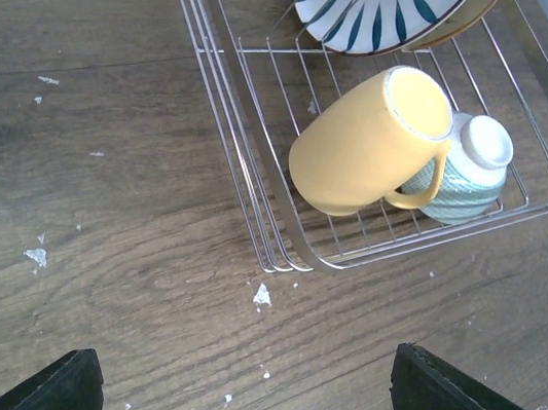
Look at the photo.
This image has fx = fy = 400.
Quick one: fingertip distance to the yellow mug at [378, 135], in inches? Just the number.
7.8
